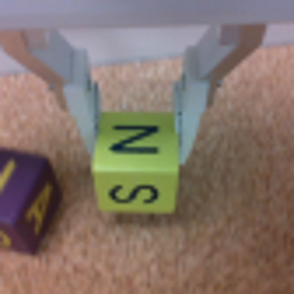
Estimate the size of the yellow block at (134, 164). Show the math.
True size: about 4.6 cm
Opposite edges: (134, 113), (134, 211)
Apparent size = 211 - 113 = 98 px
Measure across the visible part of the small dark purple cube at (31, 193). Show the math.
True size: about 4.3 cm
Opposite edges: (31, 155), (31, 250)
Apparent size = 250 - 155 = 95 px
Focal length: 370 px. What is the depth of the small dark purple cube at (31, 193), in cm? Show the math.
Distance from the camera = focal length * true size / apparent size = 370 * 4.3 / 95 = 16.7 cm
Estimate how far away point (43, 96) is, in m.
0.235
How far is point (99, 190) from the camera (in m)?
0.165
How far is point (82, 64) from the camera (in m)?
0.142
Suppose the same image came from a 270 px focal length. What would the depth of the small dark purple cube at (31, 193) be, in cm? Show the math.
Distance from the camera = focal length * true size / apparent size = 270 * 4.3 / 95 = 12.2 cm
